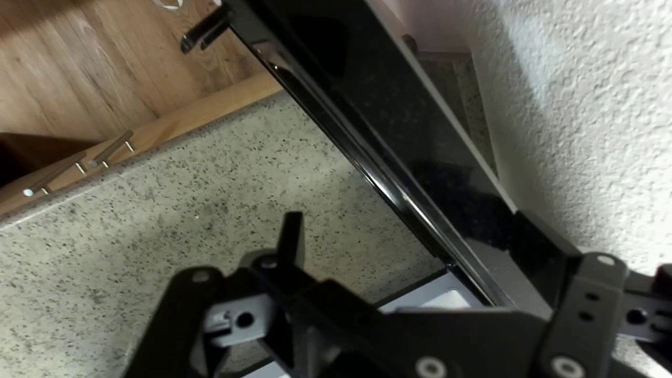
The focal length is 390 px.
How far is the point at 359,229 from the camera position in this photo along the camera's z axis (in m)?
0.470

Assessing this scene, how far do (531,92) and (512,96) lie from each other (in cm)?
2.3

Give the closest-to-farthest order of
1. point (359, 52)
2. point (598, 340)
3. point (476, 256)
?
point (598, 340), point (359, 52), point (476, 256)

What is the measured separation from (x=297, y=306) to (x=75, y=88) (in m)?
1.289

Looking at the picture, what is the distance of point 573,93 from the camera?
236 mm

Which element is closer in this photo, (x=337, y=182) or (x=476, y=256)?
(x=476, y=256)

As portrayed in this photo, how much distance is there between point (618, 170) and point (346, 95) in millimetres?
198

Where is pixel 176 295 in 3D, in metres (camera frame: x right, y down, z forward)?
(-0.042, 0.027, 0.099)

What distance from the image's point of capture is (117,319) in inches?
16.93

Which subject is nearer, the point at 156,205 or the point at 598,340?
the point at 598,340

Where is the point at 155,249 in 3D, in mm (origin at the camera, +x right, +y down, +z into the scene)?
(-197, 64, 413)

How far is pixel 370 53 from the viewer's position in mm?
116

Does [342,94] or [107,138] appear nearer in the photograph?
[342,94]

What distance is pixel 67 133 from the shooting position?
3.701 ft

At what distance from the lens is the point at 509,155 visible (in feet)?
1.103

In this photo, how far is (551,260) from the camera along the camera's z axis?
133 mm

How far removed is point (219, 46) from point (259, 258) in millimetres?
1177

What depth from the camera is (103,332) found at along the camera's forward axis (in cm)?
43.2

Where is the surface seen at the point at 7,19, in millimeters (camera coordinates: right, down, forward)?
(-866, -446, 1008)

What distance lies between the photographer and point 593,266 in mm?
116

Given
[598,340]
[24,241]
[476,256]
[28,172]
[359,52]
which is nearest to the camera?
[598,340]

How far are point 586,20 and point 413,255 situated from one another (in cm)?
34.8

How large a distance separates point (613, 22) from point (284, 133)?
0.949 ft
